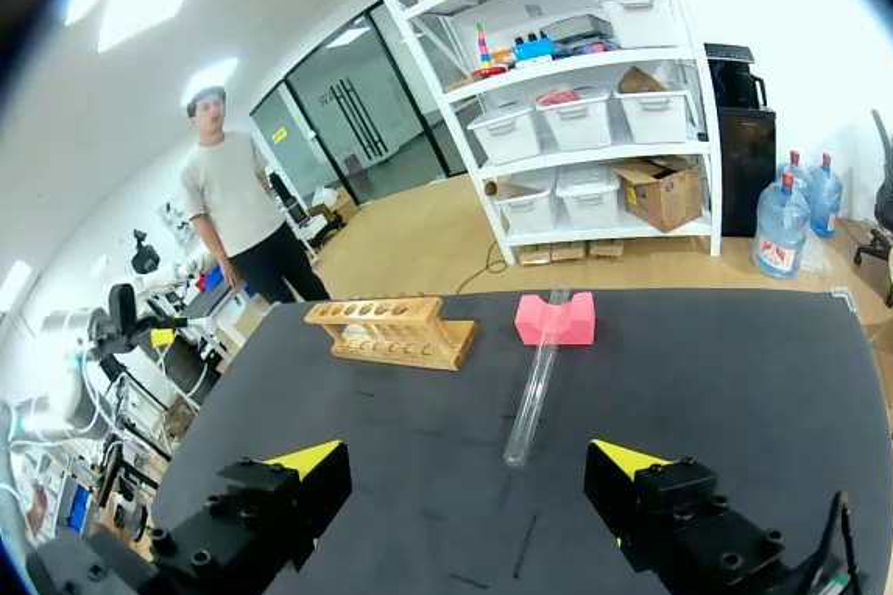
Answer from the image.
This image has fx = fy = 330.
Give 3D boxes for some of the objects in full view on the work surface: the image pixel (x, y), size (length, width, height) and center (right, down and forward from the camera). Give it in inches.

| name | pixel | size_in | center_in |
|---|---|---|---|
| pink plastic holder | [574, 321] | [3.3, 1.6, 1.7] | [4.7, 1.0, 13.4] |

